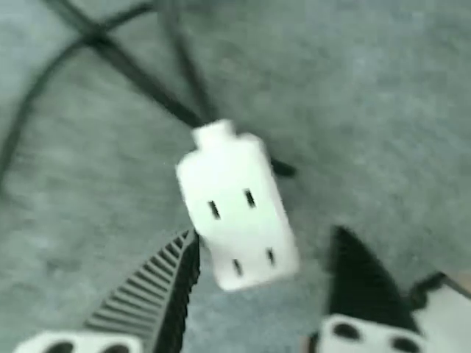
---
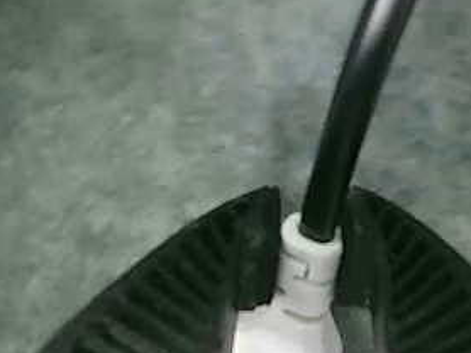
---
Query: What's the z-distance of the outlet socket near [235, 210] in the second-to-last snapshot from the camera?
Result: 4.3 inches.
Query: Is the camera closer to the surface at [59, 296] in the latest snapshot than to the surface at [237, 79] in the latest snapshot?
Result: No.
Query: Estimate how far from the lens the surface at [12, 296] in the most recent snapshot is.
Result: 5.9 inches.
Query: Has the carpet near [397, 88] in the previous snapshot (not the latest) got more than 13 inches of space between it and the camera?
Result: No.
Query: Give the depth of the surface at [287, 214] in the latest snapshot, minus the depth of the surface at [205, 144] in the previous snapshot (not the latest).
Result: 1.0 inches.
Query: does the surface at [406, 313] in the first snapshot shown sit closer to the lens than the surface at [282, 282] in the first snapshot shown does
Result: Yes.
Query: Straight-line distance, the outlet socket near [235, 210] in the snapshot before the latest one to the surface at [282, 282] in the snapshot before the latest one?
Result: 2.1 inches.
